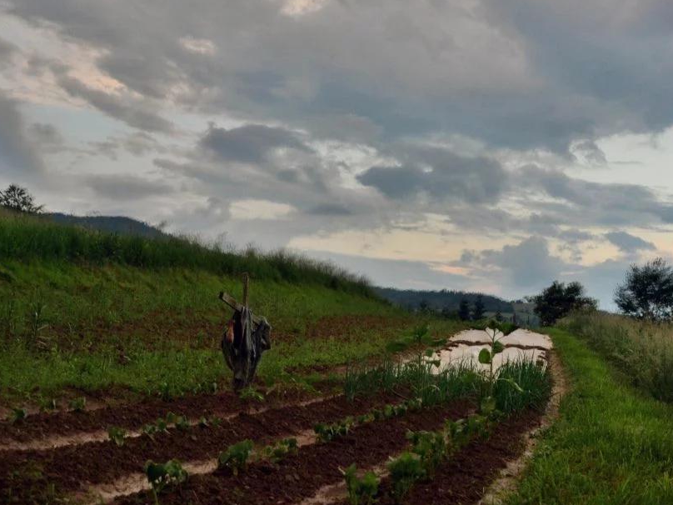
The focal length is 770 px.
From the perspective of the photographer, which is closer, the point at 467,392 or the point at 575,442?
the point at 575,442

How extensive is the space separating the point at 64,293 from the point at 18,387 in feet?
24.8

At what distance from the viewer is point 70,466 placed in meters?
6.02

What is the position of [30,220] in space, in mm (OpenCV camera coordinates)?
(-7637, -805, 19782)

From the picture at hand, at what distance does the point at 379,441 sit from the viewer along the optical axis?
25.4ft

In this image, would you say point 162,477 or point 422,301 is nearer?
point 162,477

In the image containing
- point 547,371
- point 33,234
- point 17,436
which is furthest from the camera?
point 33,234

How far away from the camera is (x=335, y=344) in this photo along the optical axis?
1692 cm

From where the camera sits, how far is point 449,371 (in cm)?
1187

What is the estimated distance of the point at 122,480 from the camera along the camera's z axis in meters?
6.04

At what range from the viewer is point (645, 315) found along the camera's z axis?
2162 cm

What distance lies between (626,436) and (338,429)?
3064 mm

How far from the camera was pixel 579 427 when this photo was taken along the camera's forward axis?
28.3 ft

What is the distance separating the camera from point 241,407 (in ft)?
30.7

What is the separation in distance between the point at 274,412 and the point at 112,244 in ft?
42.2

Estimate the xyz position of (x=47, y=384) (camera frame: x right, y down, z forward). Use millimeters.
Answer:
(-3342, 1533, 9190)

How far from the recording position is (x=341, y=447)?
7410 mm

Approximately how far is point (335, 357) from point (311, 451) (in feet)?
25.2

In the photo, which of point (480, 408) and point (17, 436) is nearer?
point (17, 436)

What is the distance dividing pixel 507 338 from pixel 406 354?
6873 mm

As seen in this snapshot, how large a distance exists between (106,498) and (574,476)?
382cm

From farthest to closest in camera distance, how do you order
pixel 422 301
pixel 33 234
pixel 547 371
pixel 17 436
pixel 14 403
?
1. pixel 422 301
2. pixel 33 234
3. pixel 547 371
4. pixel 14 403
5. pixel 17 436

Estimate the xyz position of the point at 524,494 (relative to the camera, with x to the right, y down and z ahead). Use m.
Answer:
(1.52, 1.96, 6.14)
